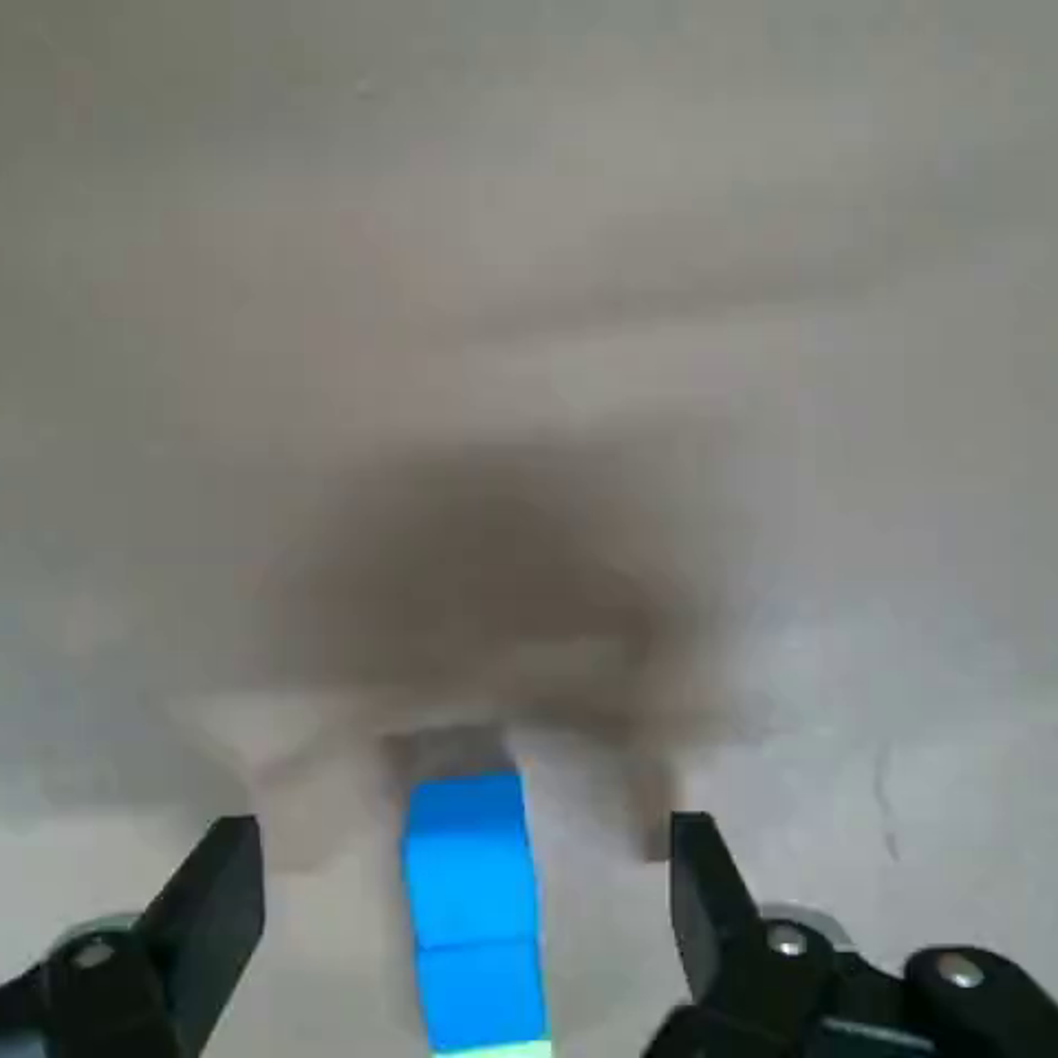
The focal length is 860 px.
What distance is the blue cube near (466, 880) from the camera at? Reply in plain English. Its depth is about 0.136m.
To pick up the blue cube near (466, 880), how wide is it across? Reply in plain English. Around 0.020m, I'd say.
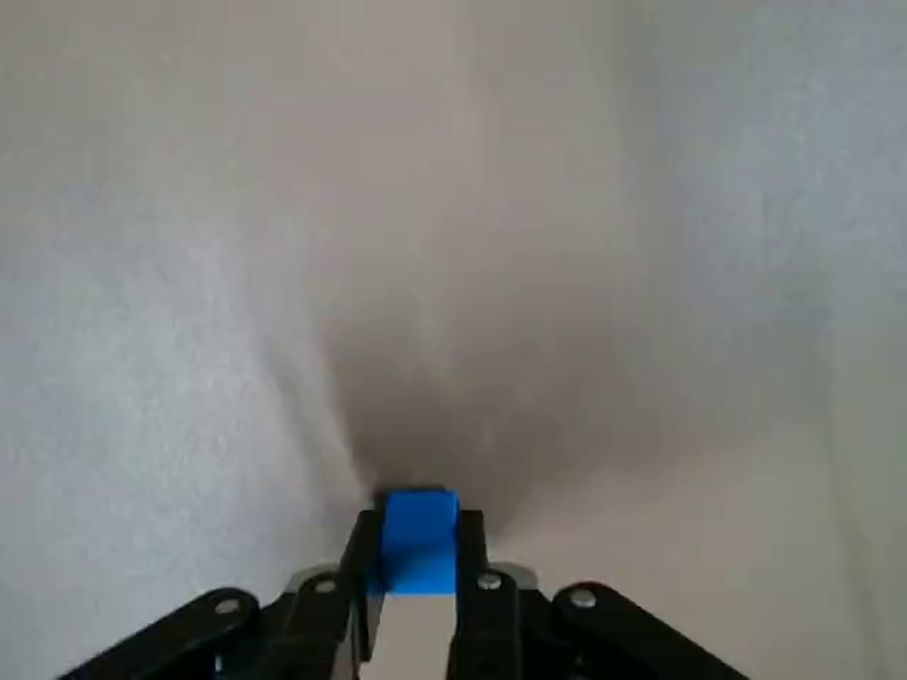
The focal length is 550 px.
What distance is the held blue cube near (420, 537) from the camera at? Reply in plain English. Its depth is about 0.135m.
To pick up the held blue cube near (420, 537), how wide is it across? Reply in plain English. Around 0.019m, I'd say.
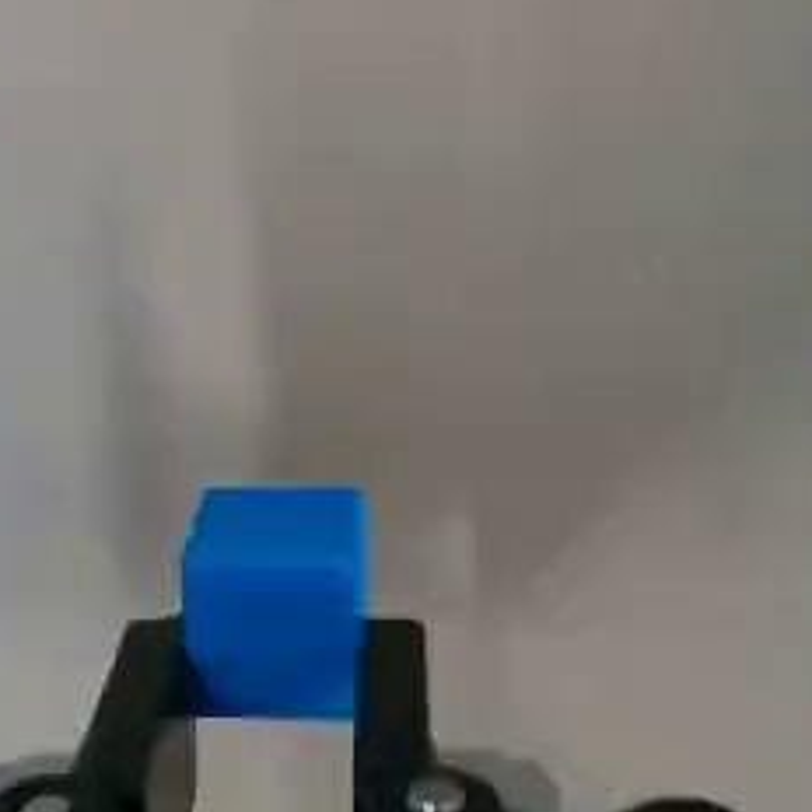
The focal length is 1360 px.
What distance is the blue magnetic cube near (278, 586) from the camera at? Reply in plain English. Its depth is about 0.142m.
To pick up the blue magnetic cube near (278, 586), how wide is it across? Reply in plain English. Around 0.019m, I'd say.
